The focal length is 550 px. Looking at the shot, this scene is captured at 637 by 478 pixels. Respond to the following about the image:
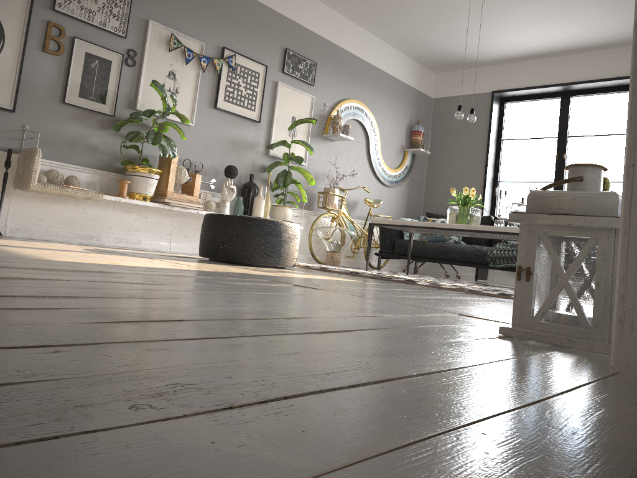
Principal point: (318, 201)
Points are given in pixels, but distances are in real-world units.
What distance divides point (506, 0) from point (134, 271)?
516 cm

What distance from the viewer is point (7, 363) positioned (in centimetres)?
61

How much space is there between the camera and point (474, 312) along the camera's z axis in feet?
6.85

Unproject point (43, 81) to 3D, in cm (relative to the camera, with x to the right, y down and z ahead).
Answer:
(-205, -89, 411)

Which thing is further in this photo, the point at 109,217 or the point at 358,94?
the point at 358,94

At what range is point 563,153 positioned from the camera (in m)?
7.10

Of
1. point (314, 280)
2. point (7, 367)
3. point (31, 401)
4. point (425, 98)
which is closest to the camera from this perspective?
point (31, 401)

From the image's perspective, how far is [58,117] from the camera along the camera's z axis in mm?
4194

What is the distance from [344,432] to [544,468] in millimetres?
175

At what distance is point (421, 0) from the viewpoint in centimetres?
604

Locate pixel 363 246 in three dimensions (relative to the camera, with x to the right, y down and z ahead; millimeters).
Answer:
(554, 550, 6760)

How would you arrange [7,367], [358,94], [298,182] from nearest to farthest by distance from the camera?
1. [7,367]
2. [298,182]
3. [358,94]

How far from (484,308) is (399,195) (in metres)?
5.36

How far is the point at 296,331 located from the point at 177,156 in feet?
12.6

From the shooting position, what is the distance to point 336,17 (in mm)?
6573

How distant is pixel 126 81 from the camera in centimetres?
460

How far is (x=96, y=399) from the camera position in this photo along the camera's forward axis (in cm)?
52

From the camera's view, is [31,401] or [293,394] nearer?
[31,401]

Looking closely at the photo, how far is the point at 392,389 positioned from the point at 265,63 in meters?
5.37

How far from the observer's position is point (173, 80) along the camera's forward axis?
4907 millimetres

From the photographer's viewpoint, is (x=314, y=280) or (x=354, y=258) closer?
(x=314, y=280)

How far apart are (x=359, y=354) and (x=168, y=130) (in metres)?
4.35

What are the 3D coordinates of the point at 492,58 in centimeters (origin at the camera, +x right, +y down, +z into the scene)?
(235, -193, 745)
